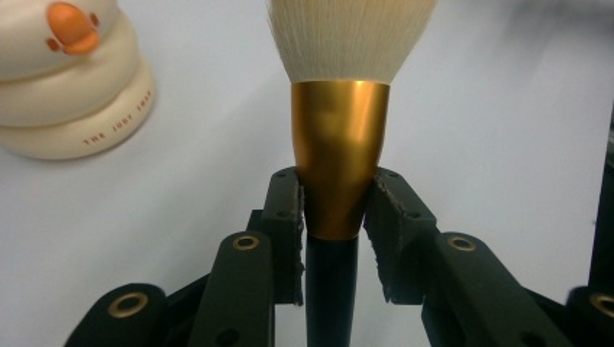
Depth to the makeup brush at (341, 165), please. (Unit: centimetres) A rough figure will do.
9 cm
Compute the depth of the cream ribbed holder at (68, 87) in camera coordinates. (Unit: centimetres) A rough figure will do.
16 cm
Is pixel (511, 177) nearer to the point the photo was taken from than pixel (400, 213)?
no
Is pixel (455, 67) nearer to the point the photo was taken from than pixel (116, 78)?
no
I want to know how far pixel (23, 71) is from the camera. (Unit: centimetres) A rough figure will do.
14 cm
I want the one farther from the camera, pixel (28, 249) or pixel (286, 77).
pixel (286, 77)
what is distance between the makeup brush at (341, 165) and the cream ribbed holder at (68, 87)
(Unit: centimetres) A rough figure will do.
16 cm
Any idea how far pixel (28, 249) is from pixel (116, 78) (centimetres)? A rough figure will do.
11 cm
